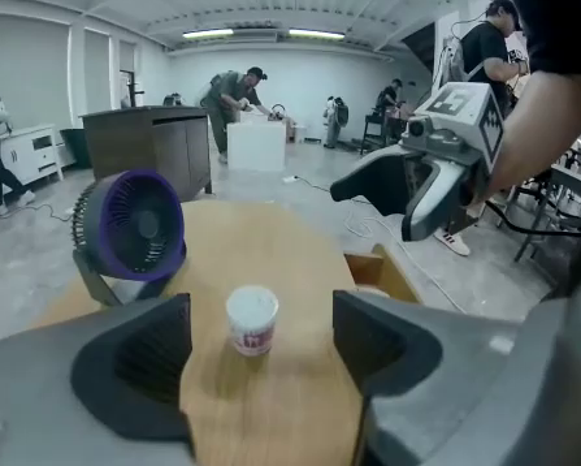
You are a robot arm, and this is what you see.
i need the depth for pixel (436,279)
Answer:
About 39.0 in from the camera.
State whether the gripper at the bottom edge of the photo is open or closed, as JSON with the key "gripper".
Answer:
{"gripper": "open"}
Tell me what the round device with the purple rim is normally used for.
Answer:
It is a fan, normally used to blow air and keep people cool.
camera to pixel (315,193) distance pls
Answer:
Looks like 72.7 in.
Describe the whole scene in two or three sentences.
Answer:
A wooden table with a small fan and a white cup on it stands in a large, bright room with pale walls and a grey floor. Several people are standing or working in the background, one of them leaning over a white block-shaped stand. On the right, an arm reaches in beside a second gripper that has black-and-white markers on it.
Work out how far pixel (372,178) is from the camera's viewpoint.
Answer:
About 8.7 in from the camera.
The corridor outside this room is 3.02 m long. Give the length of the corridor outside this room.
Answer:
The corridor outside this room is 3.02 m long.
Is it the case that the cup located at (251,320) lies farther from the camera than pixel (338,163)? (Y/N)
Answer:
N
